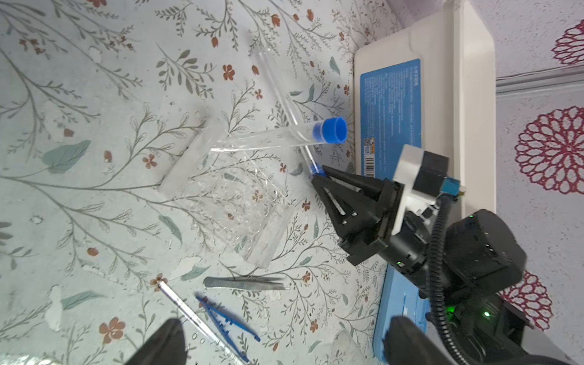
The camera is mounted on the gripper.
The spot at column 416, row 279 nearer to the lens than the spot at column 73, row 283? Yes or no?
no

how far is it the spot at column 260, row 167 to the spot at column 134, row 2
Round it. Tell me briefly.
Somewhere around 8 inches.

Am I right that the spot at column 134, row 2 is closer to the camera than the spot at column 391, row 70, or not? Yes or no?
yes

Is the spot at column 484, row 185 farther from the camera than the spot at column 538, row 162, or is it the other way around? Answer in a sentence.
That would be the spot at column 538, row 162.

Tell me the distance from the camera to the spot at column 260, row 167. Round it. Tell me briefly.
Looks like 14 inches.

Determine the distance from the spot at column 416, row 279 to the spot at column 391, row 70. Round it. Answer in a sentence.
The distance is about 11 inches.

If I drew a straight line from the spot at column 484, row 185 to the spot at column 73, row 283, how long would it be? Round it. Answer in a sentence.
It comes to 24 inches.

